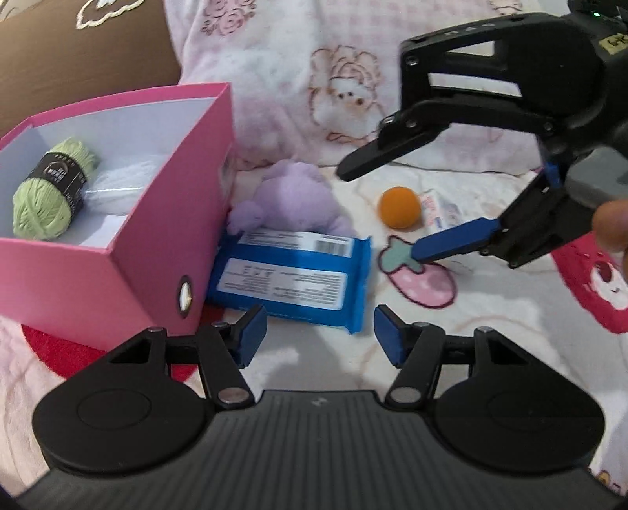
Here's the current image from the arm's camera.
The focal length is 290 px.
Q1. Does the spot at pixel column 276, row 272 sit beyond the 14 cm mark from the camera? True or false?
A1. True.

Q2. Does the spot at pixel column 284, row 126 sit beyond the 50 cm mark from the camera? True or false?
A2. False.

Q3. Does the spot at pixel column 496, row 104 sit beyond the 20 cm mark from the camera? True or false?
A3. False.

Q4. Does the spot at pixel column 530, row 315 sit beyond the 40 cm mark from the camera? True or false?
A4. False.

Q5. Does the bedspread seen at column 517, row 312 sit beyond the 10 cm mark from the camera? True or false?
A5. True.

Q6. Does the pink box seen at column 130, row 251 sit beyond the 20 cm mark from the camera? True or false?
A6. False.

